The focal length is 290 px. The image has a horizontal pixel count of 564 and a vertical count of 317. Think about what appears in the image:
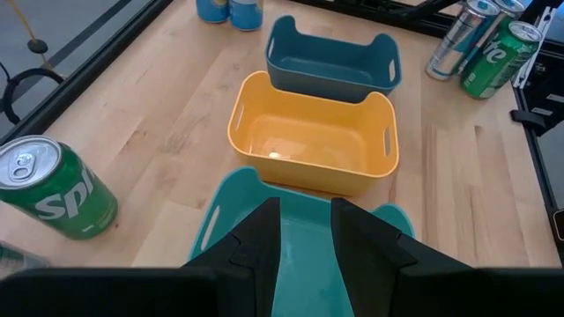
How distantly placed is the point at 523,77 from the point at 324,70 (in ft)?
1.42

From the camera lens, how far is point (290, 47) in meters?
0.52

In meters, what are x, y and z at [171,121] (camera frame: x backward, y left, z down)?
(-0.439, 0.174, -0.062)

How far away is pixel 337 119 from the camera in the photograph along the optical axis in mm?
446

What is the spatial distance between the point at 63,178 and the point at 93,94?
0.26 meters

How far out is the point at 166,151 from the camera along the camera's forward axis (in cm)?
40.7

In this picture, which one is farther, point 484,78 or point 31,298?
point 484,78

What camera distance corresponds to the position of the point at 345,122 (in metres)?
0.45

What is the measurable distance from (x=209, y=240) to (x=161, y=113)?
244 millimetres

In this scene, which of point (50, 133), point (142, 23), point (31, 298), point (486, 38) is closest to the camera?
point (31, 298)

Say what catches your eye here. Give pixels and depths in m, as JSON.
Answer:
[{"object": "teal tray", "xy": [300, 246], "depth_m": 0.351}, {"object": "blue tray", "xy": [334, 63], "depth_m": 0.535}, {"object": "green can", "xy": [53, 188], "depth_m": 0.246}, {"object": "yellow tray", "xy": [313, 142], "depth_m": 0.443}]

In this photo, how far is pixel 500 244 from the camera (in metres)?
0.38

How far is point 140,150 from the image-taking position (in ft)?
1.33

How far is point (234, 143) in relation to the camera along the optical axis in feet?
1.18

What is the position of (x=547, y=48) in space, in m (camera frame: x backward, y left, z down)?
(-0.653, -0.607, -0.259)

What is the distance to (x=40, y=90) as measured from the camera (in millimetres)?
1421

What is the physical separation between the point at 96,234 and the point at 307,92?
12.93 inches

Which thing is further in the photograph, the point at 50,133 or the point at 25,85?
the point at 25,85
